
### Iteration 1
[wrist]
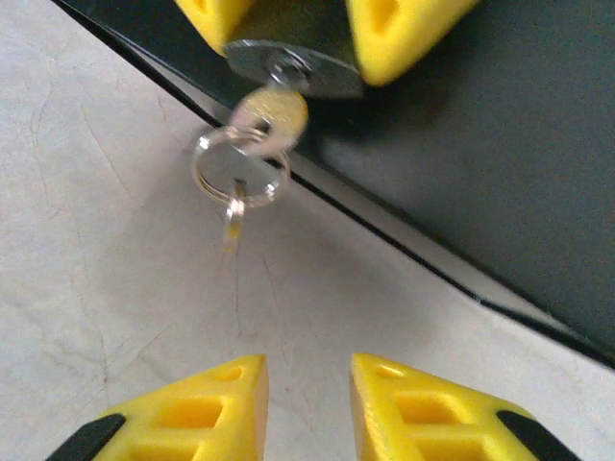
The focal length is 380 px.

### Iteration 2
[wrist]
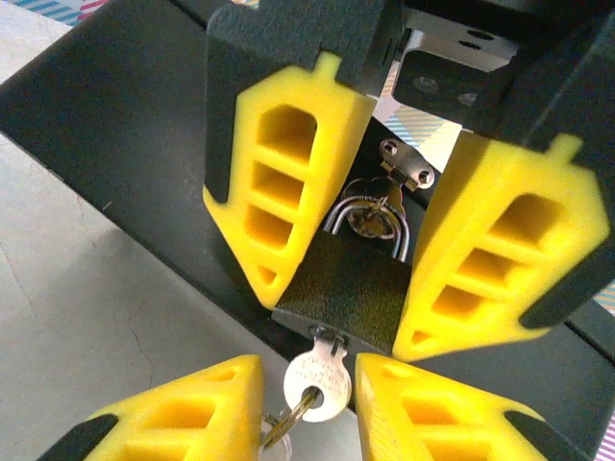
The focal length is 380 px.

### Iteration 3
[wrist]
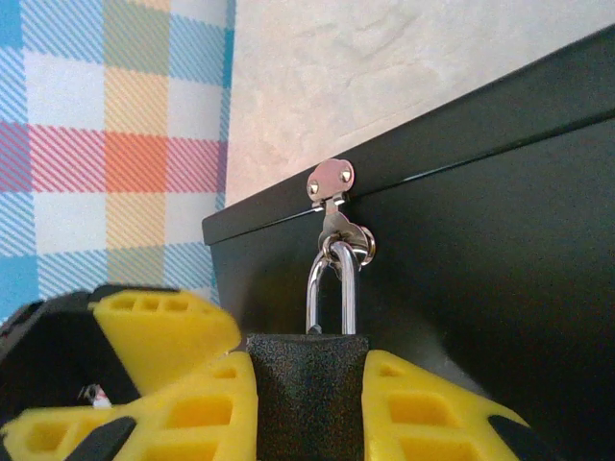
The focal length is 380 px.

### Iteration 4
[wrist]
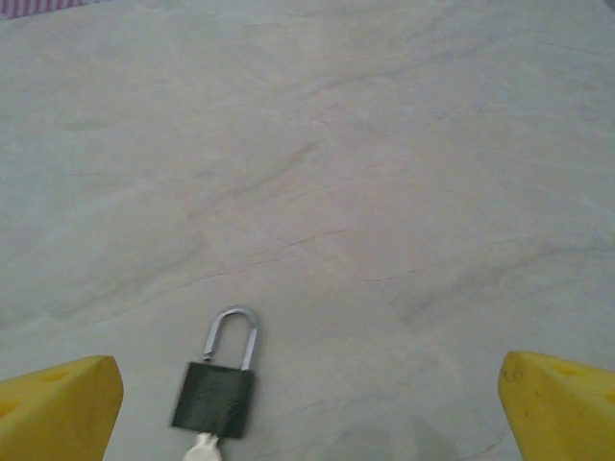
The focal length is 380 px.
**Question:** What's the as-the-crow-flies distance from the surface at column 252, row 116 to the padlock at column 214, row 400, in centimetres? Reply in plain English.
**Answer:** 18.7 cm or so.

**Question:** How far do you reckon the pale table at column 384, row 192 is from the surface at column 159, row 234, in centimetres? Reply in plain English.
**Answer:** Looks like 13.6 cm.

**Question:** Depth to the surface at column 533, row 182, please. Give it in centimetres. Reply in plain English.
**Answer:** Close to 21.3 cm.

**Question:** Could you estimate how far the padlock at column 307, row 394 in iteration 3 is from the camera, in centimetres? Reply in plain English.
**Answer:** The camera is 7.8 cm from the padlock at column 307, row 394 in iteration 3.

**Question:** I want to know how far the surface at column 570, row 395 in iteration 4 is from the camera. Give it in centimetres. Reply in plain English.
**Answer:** About 6.9 cm from the camera.

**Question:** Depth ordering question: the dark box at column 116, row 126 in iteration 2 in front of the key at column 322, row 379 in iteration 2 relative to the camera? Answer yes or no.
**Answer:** No.

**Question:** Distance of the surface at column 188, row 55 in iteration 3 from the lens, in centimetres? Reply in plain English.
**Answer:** It's about 57.1 cm away.

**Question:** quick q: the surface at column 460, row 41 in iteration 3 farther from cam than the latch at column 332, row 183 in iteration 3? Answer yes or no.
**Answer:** Yes.

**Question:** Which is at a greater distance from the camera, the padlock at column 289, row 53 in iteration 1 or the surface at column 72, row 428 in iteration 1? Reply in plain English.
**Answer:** The surface at column 72, row 428 in iteration 1 is the farther one.

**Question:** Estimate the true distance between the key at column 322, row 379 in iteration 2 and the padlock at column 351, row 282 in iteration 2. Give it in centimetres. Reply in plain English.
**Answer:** I get 2.5 cm.

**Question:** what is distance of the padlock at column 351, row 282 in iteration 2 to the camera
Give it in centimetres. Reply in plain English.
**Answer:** Maybe 9.8 cm.

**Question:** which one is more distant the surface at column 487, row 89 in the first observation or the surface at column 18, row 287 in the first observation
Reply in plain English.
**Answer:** Farther: the surface at column 18, row 287 in the first observation

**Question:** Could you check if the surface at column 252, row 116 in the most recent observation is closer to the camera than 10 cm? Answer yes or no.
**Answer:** No.

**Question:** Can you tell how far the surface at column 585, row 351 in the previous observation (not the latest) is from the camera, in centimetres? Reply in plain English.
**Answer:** The depth is 7.4 cm.

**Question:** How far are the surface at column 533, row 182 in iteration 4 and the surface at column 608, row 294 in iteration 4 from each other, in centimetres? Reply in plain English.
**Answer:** My estimate is 6.9 cm.

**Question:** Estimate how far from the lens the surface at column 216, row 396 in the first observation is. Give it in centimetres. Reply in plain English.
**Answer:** About 7.0 cm from the camera.

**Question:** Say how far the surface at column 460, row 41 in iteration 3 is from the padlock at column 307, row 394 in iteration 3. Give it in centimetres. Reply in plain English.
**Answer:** My estimate is 28.1 cm.

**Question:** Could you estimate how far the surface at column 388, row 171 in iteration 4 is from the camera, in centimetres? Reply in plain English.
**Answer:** It's roughly 23.0 cm from the lens.

